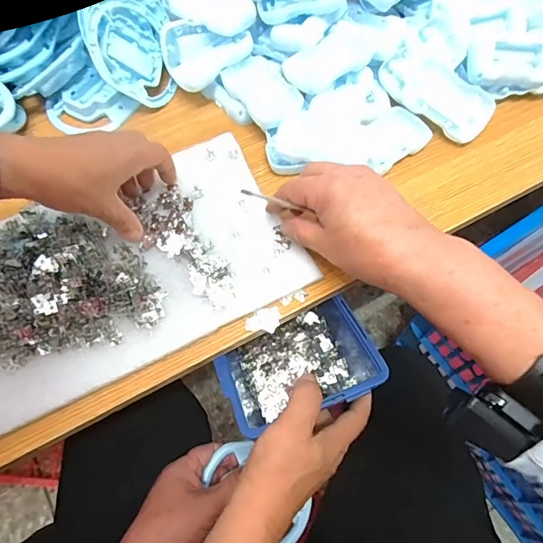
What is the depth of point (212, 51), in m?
0.429
